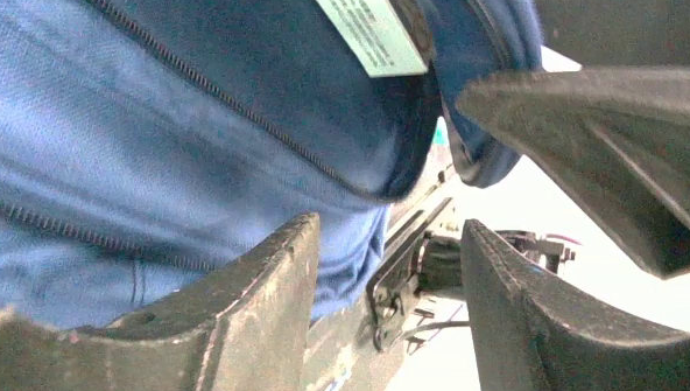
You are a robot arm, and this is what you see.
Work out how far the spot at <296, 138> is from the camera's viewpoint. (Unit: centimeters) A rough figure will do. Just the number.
20

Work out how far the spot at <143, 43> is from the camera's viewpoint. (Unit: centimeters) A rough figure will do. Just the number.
15

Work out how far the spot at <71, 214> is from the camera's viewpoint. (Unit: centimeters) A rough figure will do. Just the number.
14

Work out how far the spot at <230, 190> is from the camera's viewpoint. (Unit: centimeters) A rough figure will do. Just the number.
18

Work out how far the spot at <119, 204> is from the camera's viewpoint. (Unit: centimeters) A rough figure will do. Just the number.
15

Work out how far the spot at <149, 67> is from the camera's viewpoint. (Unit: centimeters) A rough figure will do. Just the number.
15

